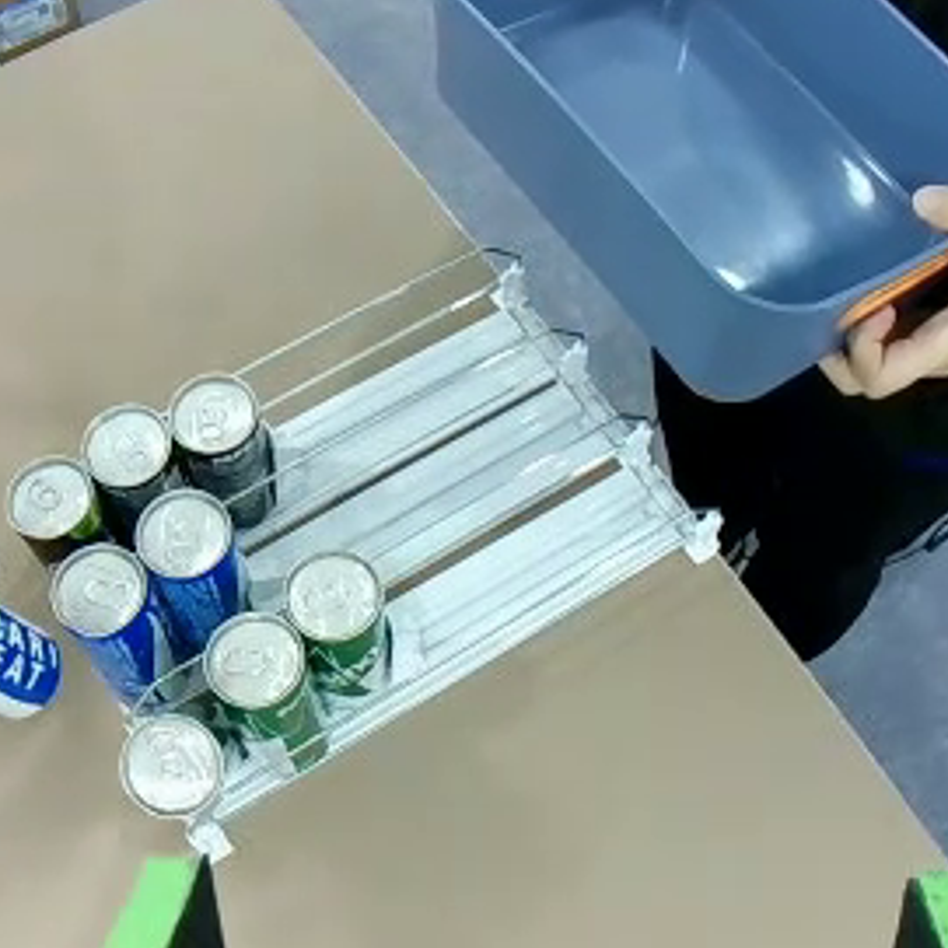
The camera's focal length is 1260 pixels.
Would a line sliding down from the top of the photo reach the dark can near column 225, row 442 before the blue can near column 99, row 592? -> yes
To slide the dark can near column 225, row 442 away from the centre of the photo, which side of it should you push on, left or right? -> right
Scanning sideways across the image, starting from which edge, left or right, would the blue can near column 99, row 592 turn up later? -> right
